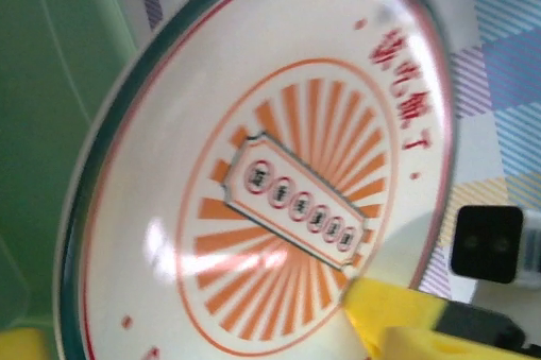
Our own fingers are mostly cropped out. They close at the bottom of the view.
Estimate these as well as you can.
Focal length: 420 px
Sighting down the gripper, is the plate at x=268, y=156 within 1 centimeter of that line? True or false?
false
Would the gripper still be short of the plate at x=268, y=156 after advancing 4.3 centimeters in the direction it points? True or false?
true
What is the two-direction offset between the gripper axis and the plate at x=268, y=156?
right by 1.8 centimeters and up by 2.5 centimeters
